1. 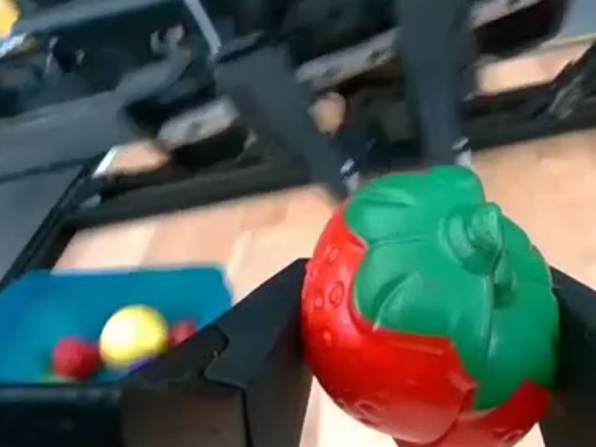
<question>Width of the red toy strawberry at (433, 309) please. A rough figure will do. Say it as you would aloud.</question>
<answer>four centimetres</answer>
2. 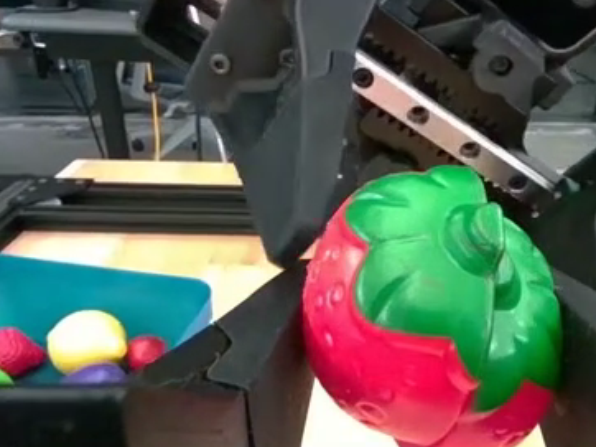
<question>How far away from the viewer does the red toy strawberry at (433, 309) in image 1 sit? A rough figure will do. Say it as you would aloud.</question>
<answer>seven centimetres</answer>
